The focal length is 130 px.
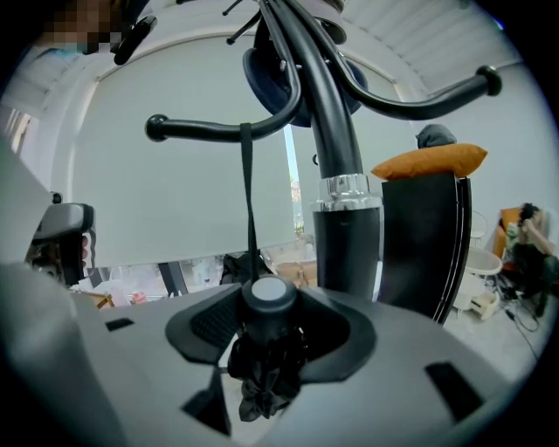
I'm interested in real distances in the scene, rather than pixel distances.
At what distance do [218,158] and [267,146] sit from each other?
27.3cm

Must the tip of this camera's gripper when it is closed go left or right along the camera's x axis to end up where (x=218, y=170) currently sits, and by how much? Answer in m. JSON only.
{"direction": "left", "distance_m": 0.287}

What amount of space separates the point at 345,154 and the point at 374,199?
0.03 m

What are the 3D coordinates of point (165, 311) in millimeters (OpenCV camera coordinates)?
(-51, 42, 44)

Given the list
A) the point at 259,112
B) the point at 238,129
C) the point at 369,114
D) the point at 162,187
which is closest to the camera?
the point at 238,129

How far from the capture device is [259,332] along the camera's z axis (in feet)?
0.26

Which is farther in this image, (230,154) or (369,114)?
(369,114)

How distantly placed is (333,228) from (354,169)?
0.04 meters

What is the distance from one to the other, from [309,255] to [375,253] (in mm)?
1165

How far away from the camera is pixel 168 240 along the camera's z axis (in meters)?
0.60

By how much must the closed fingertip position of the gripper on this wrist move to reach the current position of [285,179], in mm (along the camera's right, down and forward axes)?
(62, -294, 611)

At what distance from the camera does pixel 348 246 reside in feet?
0.24

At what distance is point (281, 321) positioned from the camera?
0.252ft

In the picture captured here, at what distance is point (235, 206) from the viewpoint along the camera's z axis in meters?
0.67

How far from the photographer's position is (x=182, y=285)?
72.5 centimetres

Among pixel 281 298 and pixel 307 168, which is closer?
pixel 281 298

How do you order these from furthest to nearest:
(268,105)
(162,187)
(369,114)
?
(369,114) > (162,187) > (268,105)

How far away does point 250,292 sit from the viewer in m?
0.08

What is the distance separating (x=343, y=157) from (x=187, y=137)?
101 mm

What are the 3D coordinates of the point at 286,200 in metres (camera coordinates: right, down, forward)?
(0.060, -0.124, 0.731)

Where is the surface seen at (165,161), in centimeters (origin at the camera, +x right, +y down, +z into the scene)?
(-59.1, -32.7, 55.5)

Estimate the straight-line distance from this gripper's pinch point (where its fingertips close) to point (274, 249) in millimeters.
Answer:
977

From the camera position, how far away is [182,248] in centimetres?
62.7

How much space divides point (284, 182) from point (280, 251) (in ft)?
1.95

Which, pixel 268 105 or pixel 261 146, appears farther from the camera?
pixel 261 146

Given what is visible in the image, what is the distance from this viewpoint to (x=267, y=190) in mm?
703

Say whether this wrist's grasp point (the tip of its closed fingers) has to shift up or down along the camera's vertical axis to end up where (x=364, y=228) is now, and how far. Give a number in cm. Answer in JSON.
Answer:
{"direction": "up", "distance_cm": 5.0}
